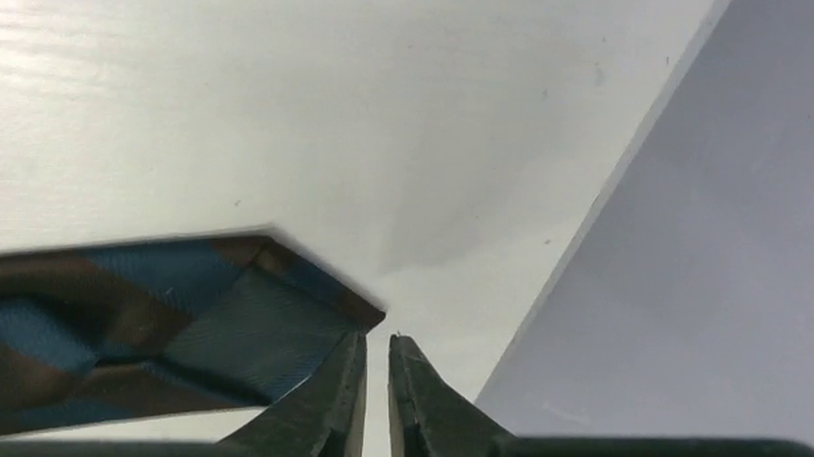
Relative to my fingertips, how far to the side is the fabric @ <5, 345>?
Left 0.088 m
